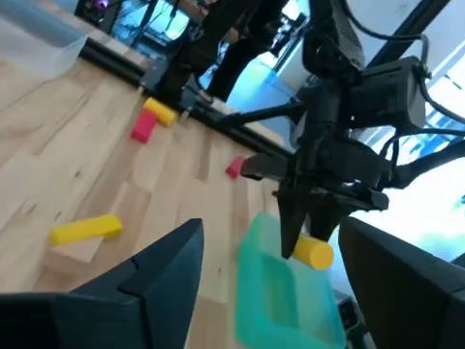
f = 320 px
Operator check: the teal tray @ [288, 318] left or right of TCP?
right
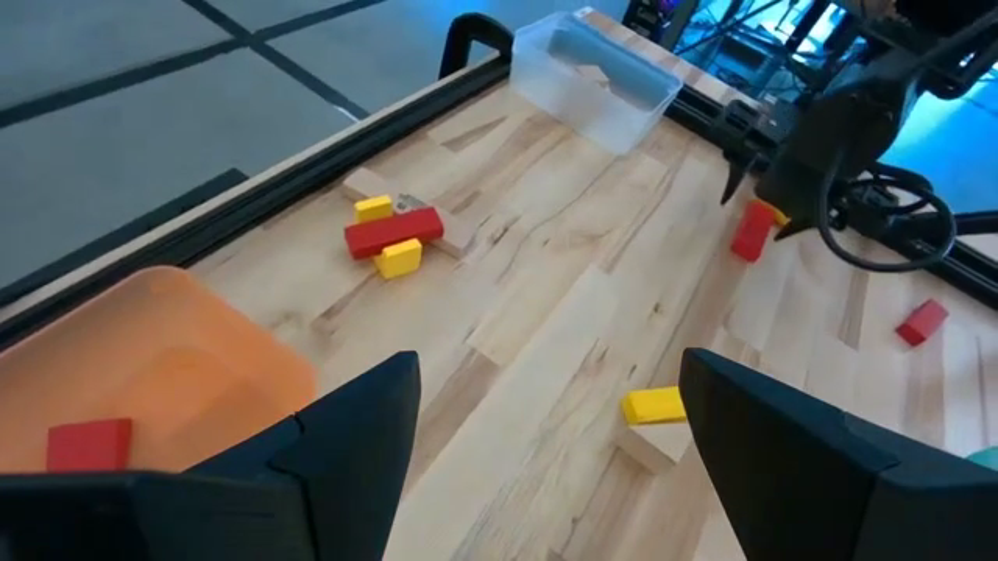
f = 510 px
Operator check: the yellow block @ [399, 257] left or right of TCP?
left
